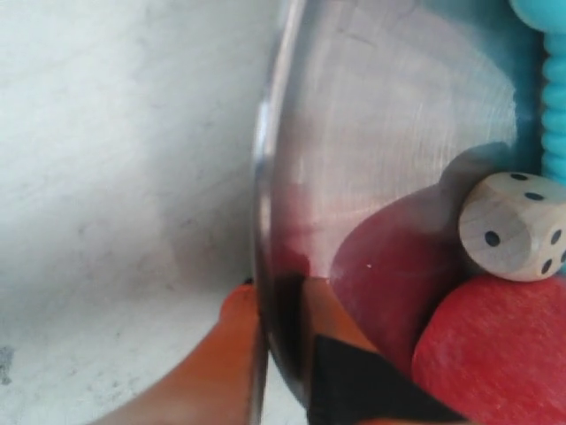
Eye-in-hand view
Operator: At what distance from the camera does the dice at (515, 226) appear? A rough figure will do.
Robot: ~14 centimeters
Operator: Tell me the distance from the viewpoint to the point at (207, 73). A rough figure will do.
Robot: ~10 centimeters
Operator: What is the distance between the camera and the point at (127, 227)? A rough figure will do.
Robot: ~11 centimeters
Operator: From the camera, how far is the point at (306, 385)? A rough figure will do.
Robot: ~10 centimeters
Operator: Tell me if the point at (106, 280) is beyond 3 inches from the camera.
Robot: Yes
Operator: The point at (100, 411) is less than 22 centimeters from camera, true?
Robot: Yes
